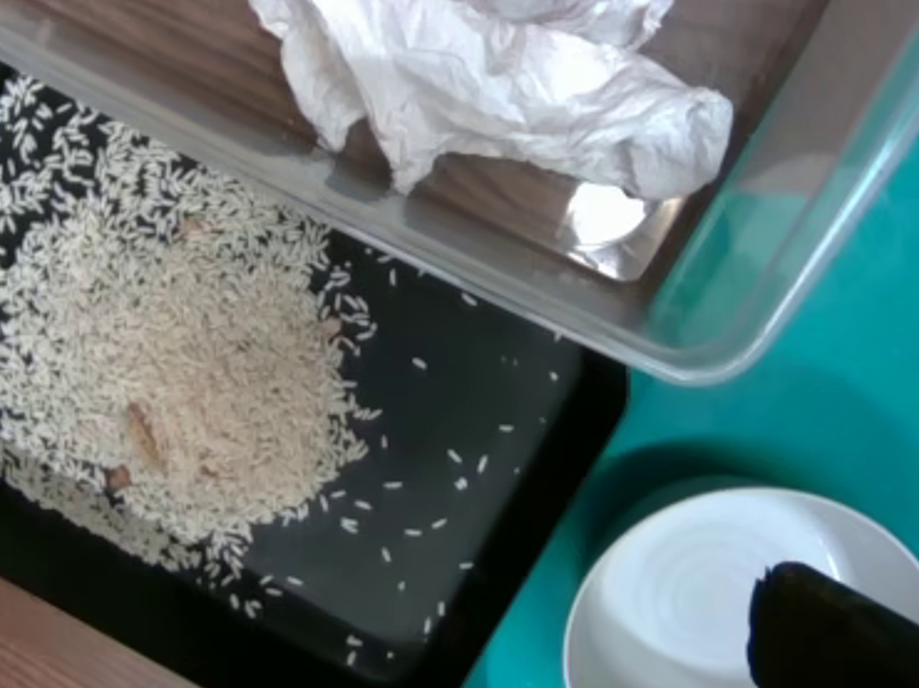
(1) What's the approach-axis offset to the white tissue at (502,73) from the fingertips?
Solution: 17.7 centimetres more.
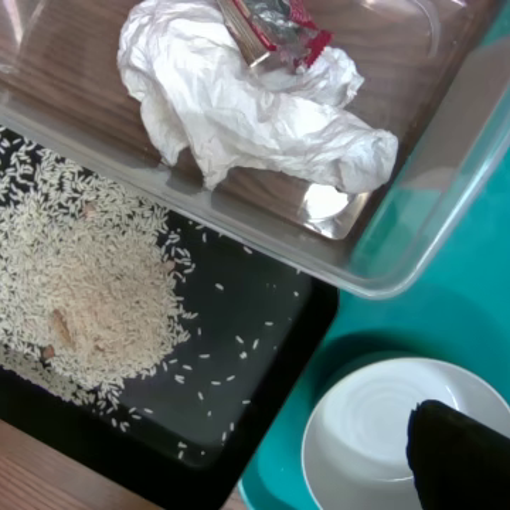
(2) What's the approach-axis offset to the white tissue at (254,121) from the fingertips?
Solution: 17.8 centimetres more.
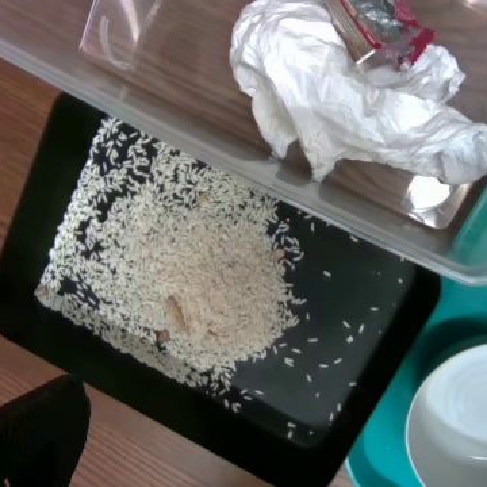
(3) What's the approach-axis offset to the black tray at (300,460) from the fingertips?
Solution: 15.0 centimetres more.
